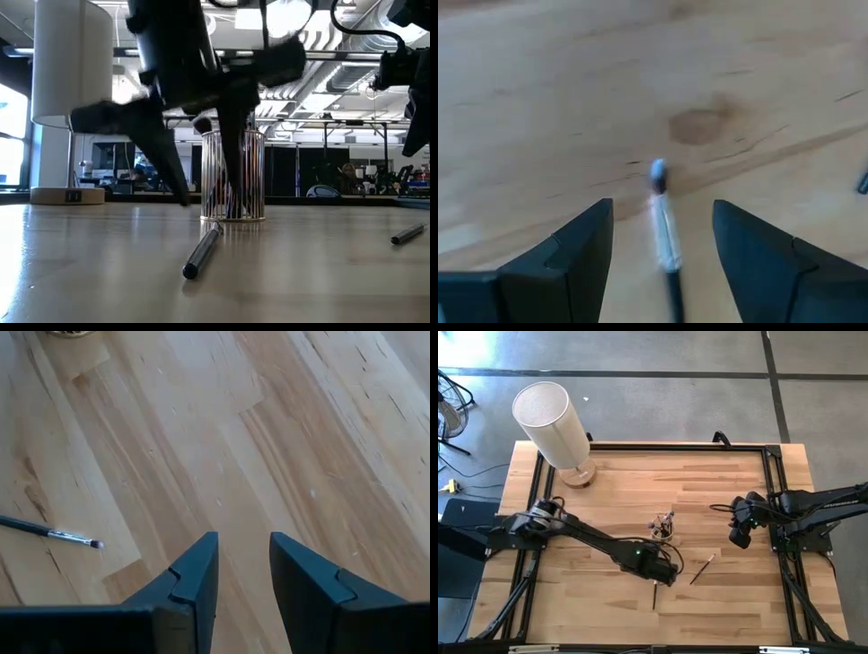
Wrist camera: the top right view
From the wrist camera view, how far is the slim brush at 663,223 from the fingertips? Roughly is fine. 3 centimeters
